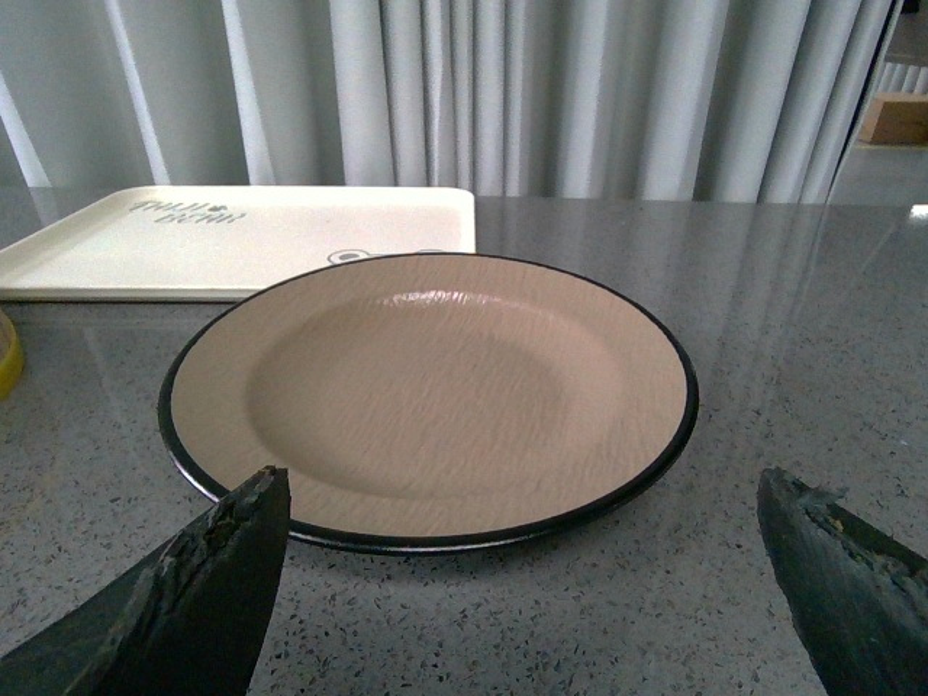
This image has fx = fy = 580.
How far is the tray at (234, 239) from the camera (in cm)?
48.2
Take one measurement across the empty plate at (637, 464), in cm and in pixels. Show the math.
Real size ≈ 20.5 cm
Opposite edges: (160, 403), (698, 403)
Size in pixels = 698 − 160 = 538 px
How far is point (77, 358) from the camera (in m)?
0.342
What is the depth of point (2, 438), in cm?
27.8
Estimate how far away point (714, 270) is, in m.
0.472
